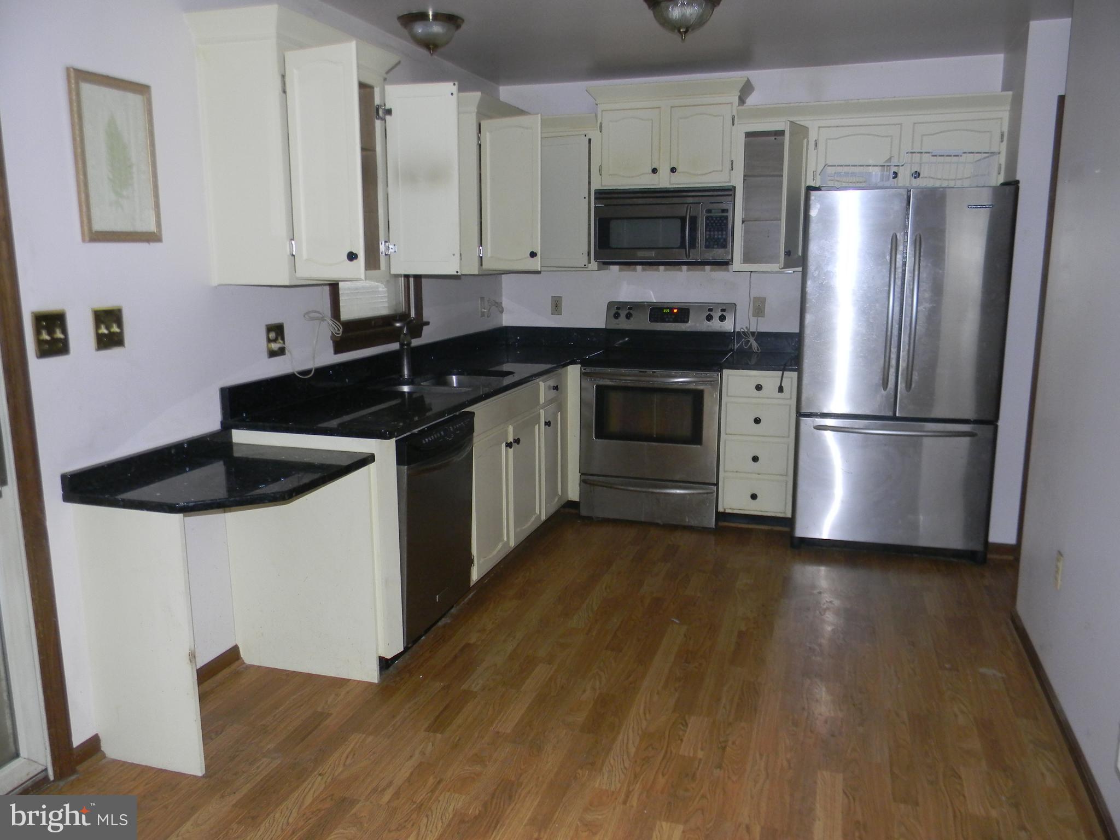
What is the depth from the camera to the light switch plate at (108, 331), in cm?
267.8
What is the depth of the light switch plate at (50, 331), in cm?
248.6
